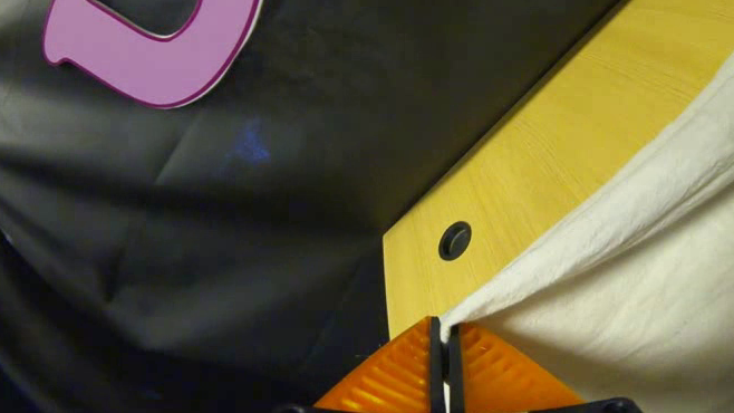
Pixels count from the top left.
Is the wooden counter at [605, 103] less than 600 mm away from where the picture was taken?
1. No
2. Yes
2.
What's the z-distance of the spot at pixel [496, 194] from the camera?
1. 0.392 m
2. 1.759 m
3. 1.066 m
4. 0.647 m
1.
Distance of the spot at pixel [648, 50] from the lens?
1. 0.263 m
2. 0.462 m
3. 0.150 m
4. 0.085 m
1.
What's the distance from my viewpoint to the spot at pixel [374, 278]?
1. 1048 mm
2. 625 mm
2.
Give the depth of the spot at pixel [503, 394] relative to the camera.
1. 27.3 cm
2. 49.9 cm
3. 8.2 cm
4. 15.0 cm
3.
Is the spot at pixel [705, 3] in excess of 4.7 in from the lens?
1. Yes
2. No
1.
